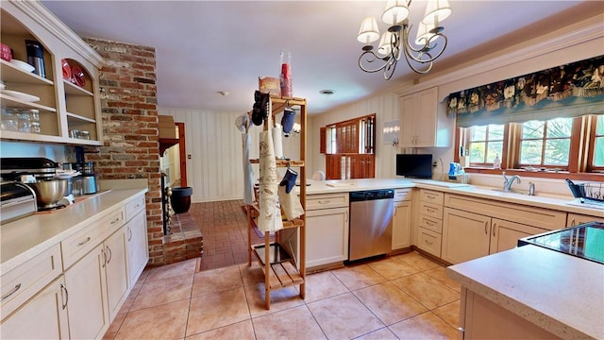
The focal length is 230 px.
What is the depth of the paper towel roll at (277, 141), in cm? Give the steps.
Opposite edges: (276, 124), (278, 159)
True size ≈ 27.1 cm
Size in pixels = sqrt((278 - 276)^2 + (159 - 124)^2) = 35 px
Distance from the camera = focal length * true size / size in pixels = 230 * 27.1 / 35 = 178.1 cm
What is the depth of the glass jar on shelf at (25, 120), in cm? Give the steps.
Opposite edges: (23, 110), (25, 132)
True size ≈ 14.8 cm
Size in pixels = sqrt((25 - 23)^2 + (132 - 110)^2) = 22 px
Distance from the camera = focal length * true size / size in pixels = 230 * 14.8 / 22 = 154.7 cm
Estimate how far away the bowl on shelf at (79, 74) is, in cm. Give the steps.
Opposite edges: (78, 65), (79, 86)
True size ≈ 18.9 cm
Size in pixels = sqrt((79 - 78)^2 + (86 - 65)^2) = 21 px
Distance from the camera = focal length * true size / size in pixels = 230 * 18.9 / 21 = 207.0 cm
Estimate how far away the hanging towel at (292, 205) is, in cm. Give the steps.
Opposite edges: (283, 186), (291, 220)
True size ≈ 29.0 cm
Size in pixels = sqrt((291 - 283)^2 + (220 - 186)^2) = 35 px
Distance from the camera = focal length * true size / size in pixels = 230 * 29.0 / 35 = 190.6 cm
